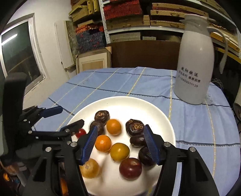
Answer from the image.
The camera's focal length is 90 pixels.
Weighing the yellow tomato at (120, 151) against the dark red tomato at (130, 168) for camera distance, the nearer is the dark red tomato.
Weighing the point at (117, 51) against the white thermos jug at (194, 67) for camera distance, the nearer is the white thermos jug at (194, 67).
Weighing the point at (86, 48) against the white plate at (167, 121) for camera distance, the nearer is the white plate at (167, 121).
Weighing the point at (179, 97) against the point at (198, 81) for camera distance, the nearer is the point at (198, 81).
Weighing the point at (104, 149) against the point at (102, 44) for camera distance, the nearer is the point at (104, 149).
